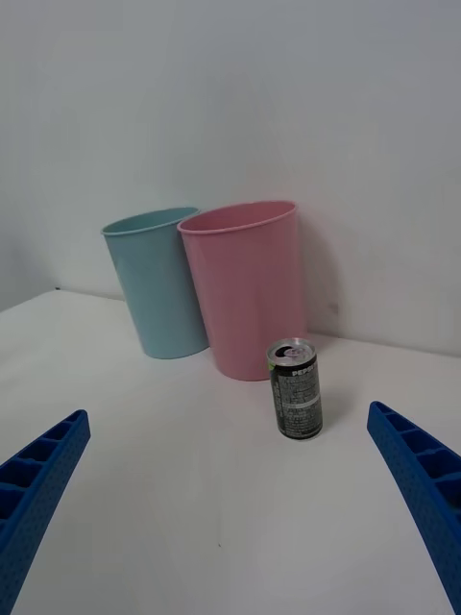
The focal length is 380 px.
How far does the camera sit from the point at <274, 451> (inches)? 16.2 inches.
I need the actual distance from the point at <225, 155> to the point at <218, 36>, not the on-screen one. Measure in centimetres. 15.2 centimetres.
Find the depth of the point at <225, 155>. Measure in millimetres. 582 millimetres.
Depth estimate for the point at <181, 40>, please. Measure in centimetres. 54.3 centimetres.
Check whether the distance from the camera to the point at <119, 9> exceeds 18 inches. Yes.
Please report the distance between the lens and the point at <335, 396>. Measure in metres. 0.476 metres.
